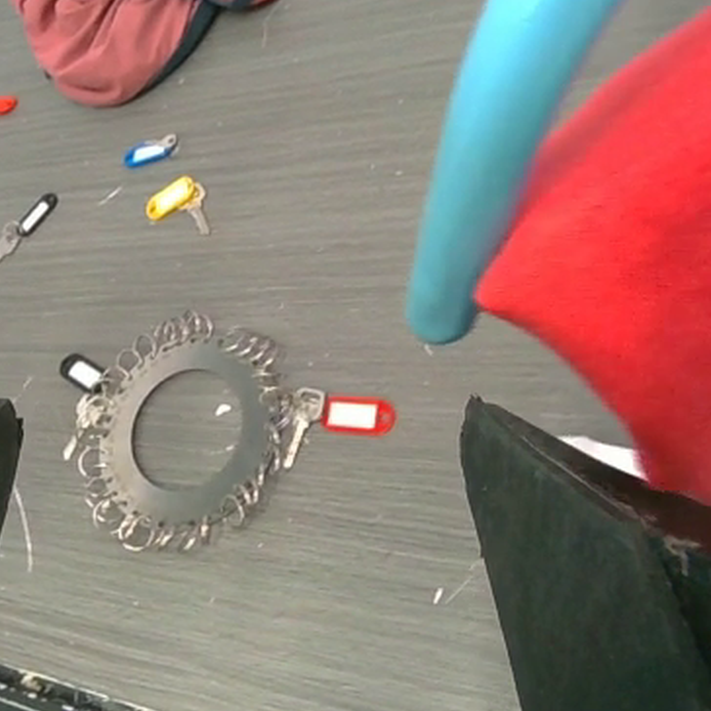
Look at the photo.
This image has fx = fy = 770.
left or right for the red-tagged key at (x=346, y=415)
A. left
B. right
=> B
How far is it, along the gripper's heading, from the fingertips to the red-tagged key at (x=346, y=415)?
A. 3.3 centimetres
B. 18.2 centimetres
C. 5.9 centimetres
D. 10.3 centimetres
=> B
